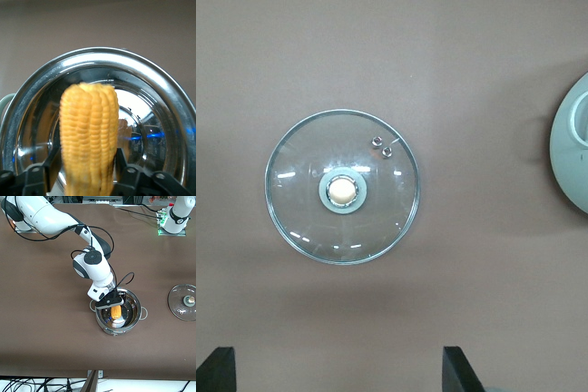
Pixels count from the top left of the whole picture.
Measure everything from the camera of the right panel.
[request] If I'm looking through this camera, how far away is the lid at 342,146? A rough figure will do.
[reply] Close to 54 centimeters.
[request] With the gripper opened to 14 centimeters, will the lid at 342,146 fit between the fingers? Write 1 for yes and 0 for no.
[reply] 0
